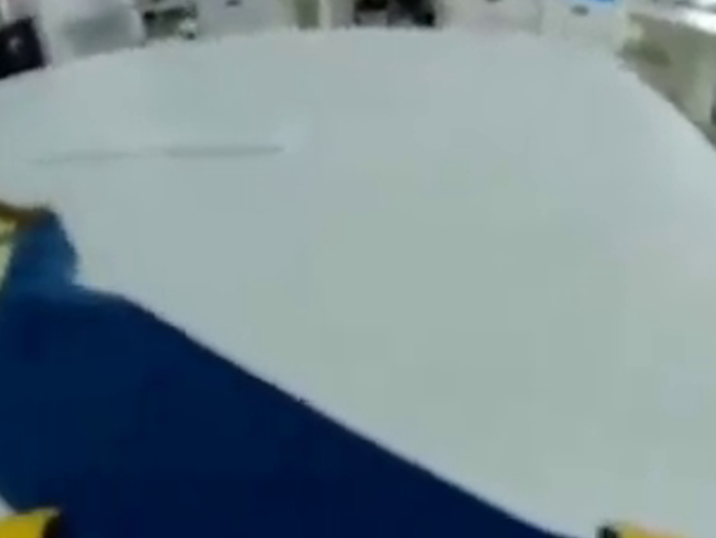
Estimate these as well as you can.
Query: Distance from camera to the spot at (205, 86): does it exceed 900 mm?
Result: No
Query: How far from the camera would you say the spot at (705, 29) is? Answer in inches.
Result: It's about 73.1 in away.
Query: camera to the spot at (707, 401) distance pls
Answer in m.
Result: It's about 0.201 m away.
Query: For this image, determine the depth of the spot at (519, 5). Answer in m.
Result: Looks like 1.920 m.
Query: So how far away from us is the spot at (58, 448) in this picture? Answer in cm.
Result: Close to 19.0 cm.
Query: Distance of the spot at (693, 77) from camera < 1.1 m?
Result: No
